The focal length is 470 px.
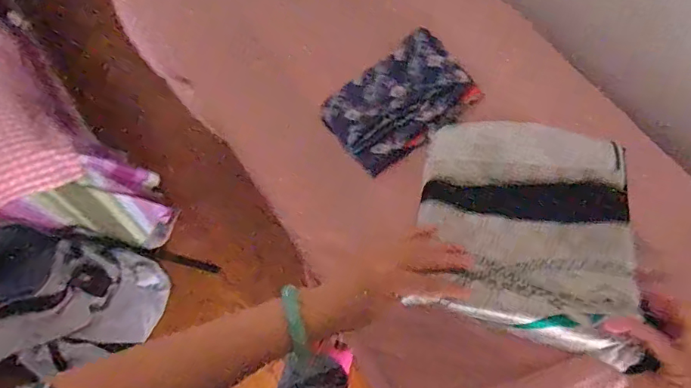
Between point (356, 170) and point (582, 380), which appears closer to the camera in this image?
point (582, 380)

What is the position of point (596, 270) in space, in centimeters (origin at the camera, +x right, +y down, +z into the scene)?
(26.0, 8.0, 45.8)

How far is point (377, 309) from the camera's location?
0.48 meters

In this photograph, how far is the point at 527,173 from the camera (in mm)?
532

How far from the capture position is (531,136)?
538mm

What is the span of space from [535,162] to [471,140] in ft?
0.27

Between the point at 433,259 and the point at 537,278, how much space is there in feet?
0.36

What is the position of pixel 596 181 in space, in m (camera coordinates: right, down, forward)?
(0.282, -0.014, 0.496)

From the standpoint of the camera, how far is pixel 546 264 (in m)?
0.47

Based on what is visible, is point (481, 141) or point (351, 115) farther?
point (351, 115)

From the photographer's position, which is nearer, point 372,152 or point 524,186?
point 524,186

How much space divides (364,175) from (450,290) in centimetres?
20.5

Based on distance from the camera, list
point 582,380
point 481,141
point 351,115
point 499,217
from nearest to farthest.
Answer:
point 582,380 < point 499,217 < point 481,141 < point 351,115

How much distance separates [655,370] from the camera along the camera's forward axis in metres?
0.39

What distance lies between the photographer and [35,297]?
33.8 centimetres

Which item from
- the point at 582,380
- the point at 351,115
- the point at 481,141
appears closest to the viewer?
the point at 582,380

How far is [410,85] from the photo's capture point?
0.61 metres

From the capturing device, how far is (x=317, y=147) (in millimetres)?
636

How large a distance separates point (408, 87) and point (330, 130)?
12.1cm

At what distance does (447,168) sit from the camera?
570mm

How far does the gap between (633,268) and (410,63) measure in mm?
364

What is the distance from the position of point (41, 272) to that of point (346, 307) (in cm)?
25.3

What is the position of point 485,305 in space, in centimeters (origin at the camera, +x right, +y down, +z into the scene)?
(13.9, 11.0, 45.3)
